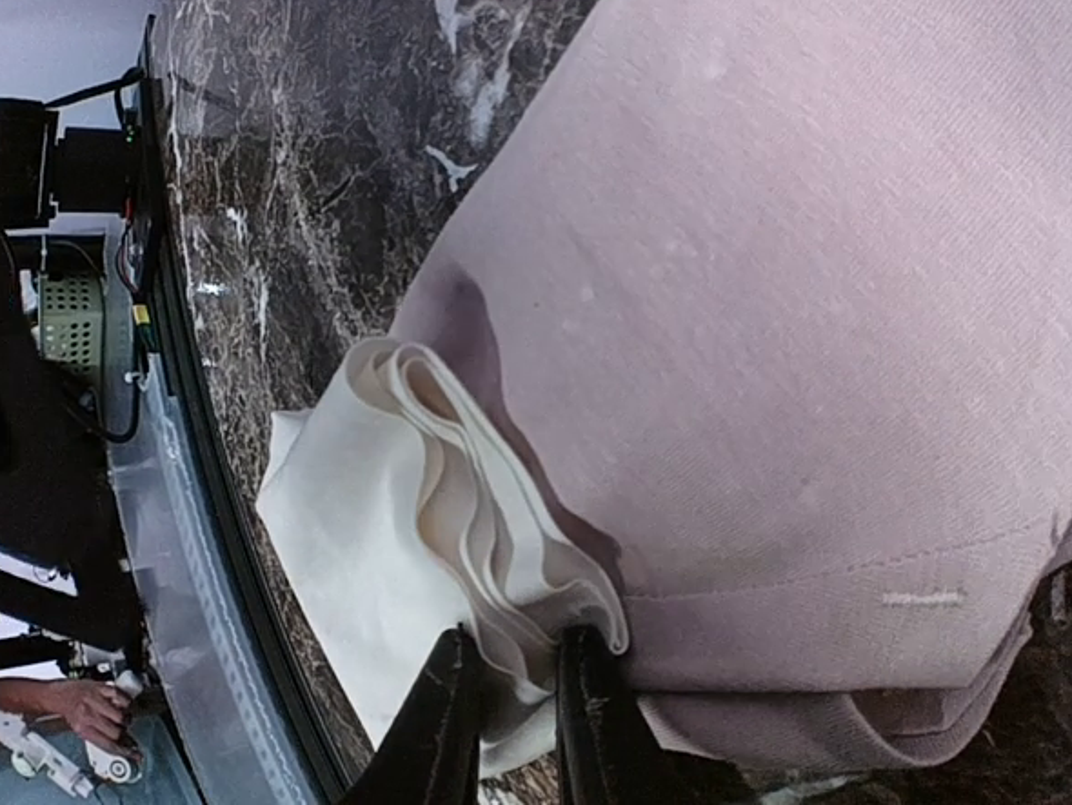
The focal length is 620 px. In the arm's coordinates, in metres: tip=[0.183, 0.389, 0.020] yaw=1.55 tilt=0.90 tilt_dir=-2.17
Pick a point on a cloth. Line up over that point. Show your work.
Cloth: at (413, 531)
Going straight down, the gripper lands at: (564, 662)
Error right in the picture ≈ -0.011 m
Error up in the picture ≈ 0.027 m
Picture right, in the arm's axes = (cos(yaw), sin(yaw)) = (cos(1.55), sin(1.55)) = (0.021, 1.000)
Picture up, in the arm's axes = (-sin(yaw), cos(yaw)) = (-1.000, 0.021)
Move = error right · picture right + error up · picture up = -0.011 · (0.021, 1.000) + 0.027 · (-1.000, 0.021) = (-0.027, -0.010) m
Target = tip + move = (0.183, 0.389) + (-0.027, -0.010) = (0.156, 0.379) m
Length of the move = √((-0.027)² + (-0.010)²) = 0.029 m
Lined up before the move (within 0.02 m)? 0.029 ≥ 0.02, so no
